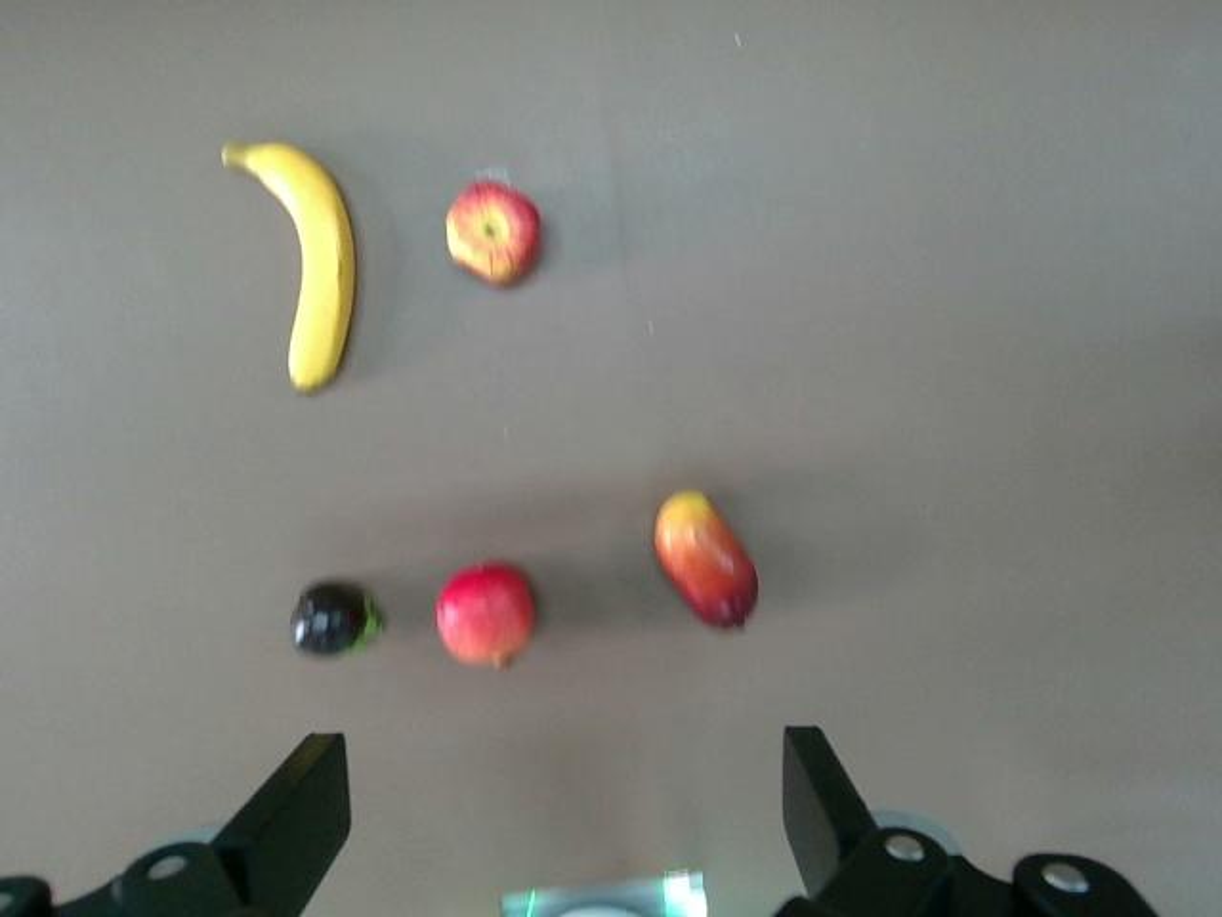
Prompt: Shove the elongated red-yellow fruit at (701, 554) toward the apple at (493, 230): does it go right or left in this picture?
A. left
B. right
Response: A.

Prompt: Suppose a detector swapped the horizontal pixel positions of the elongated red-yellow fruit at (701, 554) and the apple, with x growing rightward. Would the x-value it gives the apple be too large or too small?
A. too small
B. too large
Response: B.

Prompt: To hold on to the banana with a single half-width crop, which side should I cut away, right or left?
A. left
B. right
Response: B.

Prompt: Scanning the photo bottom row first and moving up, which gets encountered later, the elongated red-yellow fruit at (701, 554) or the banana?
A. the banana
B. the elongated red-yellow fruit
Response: A.

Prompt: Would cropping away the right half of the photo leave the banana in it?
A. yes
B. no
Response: A.

